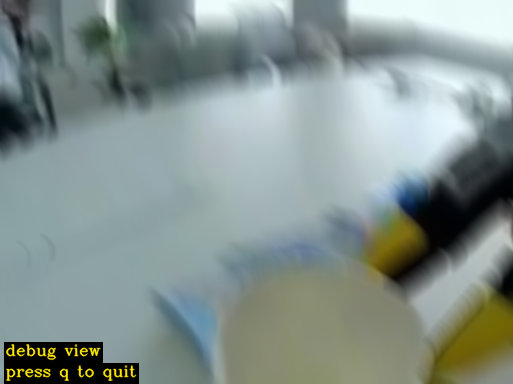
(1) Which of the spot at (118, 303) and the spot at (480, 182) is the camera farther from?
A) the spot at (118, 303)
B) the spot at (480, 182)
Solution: A
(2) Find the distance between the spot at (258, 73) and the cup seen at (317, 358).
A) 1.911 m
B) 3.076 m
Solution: A
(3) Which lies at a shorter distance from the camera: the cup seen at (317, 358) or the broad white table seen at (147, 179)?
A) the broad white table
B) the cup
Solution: B
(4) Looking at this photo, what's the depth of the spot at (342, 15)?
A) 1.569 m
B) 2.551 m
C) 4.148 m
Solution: B
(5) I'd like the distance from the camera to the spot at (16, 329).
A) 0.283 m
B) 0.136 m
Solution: A
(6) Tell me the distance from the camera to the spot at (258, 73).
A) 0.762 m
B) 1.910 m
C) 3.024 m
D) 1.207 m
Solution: B
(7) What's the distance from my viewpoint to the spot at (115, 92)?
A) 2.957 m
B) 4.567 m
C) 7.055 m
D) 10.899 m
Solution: A
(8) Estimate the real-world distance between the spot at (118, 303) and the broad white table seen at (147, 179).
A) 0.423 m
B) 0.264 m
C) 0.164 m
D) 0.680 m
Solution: B
